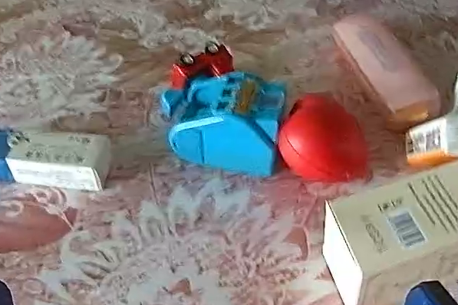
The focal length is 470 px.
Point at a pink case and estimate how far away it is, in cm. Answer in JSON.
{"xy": [390, 75], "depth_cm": 34.6}
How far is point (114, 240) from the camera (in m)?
0.298
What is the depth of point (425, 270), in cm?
22.6
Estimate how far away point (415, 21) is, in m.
0.470
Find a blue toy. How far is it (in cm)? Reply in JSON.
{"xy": [229, 116], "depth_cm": 30.4}
